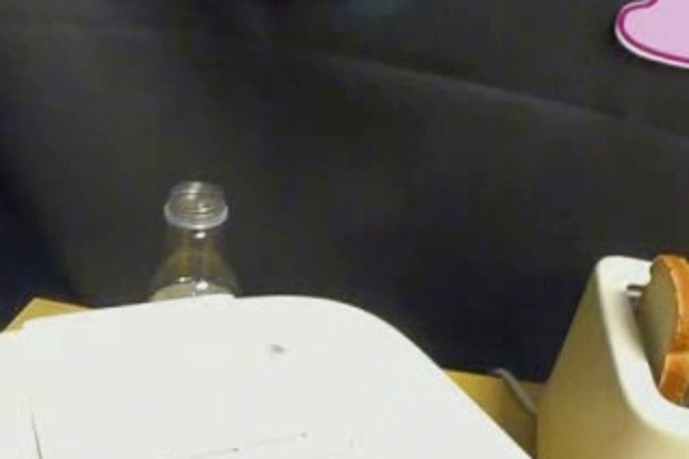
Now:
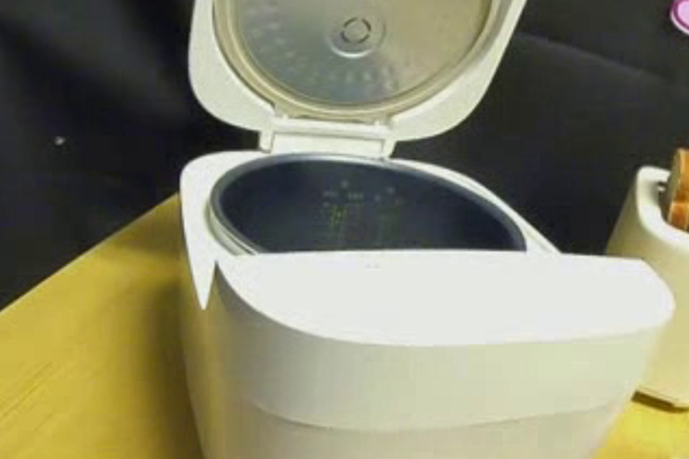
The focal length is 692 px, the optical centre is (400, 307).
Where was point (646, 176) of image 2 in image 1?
[613, 277]
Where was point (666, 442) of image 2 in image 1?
out of view
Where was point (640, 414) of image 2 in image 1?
out of view
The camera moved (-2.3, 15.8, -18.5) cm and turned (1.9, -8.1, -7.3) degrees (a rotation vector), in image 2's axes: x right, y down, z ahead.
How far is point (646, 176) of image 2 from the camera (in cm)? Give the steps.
In image 1: (613, 277)
Lens distortion: too large to triangulate
Depth ≈ 62.9 cm
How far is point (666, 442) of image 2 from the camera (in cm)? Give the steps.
In image 1: out of view, so can't triangulate
Depth ≈ 52.6 cm
